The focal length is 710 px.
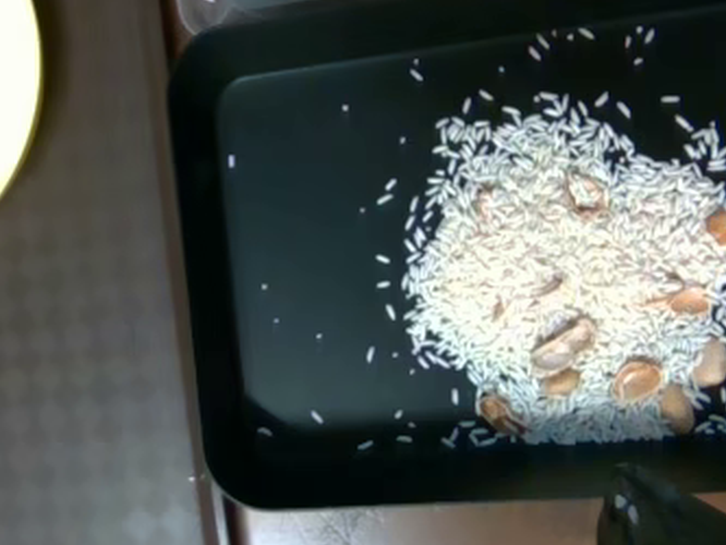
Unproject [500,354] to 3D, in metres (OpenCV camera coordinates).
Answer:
(0.054, 0.033, 0.297)

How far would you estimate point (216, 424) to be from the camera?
285 millimetres

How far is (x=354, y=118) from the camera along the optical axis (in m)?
0.300

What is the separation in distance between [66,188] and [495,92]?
190mm

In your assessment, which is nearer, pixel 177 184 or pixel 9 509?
pixel 177 184

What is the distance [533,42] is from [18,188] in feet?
0.757

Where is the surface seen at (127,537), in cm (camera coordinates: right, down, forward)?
(-10.6, 12.0, 30.6)

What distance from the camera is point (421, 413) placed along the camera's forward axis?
0.984ft

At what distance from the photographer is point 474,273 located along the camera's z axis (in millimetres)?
298

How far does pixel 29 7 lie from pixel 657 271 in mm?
287

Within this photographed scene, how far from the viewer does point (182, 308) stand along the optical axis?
11.92 inches

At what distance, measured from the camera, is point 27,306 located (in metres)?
0.306

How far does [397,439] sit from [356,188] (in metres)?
0.106

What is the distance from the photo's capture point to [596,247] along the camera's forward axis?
0.968 feet

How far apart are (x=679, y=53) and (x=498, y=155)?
77 millimetres

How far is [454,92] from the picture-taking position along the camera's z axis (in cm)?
29.8

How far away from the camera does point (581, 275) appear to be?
29.5 centimetres

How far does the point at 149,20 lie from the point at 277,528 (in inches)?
9.04

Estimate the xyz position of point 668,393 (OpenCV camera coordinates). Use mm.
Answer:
(117, 47, 295)

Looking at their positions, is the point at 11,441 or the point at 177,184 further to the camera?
the point at 11,441

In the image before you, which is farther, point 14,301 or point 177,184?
point 14,301
